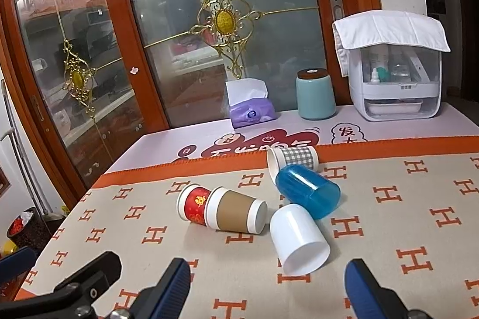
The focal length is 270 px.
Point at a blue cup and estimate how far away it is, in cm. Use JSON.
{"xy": [308, 190], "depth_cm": 40.2}
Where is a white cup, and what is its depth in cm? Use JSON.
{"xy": [298, 239], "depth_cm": 32.7}
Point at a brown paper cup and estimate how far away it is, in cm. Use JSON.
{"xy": [237, 215], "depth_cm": 40.5}
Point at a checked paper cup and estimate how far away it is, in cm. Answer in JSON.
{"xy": [291, 159], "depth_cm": 48.7}
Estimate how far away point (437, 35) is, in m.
0.492
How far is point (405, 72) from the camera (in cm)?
58.5
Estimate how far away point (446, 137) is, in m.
0.557
